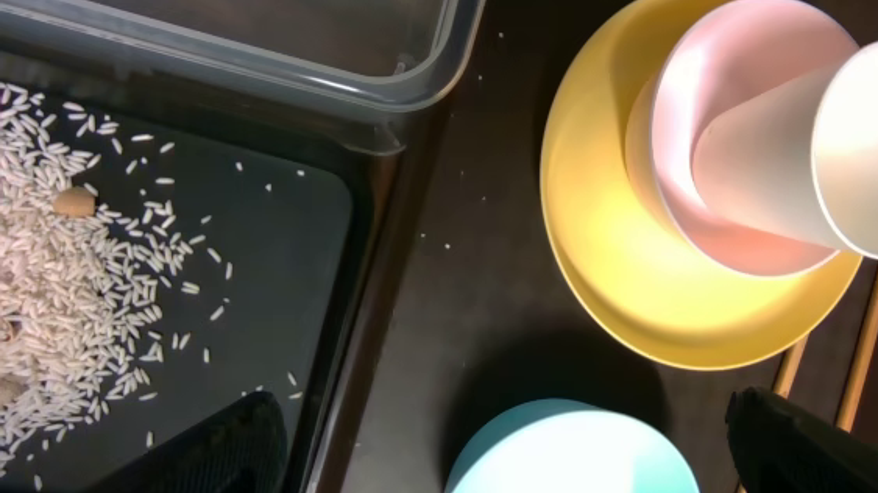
Need the vertical delta between the gripper's pointing axis and the small white cup in tool coordinates.
1.2 cm up.
Measure the sideways offset of the small white cup from the jaws.
[A] 13.2 cm to the left
[B] 13.2 cm to the right
[B]
Please tell me the depth of the small white cup as seen from the camera.
[A] 12.6 cm
[B] 31.7 cm
[C] 20.0 cm
[D] 7.9 cm
[C]
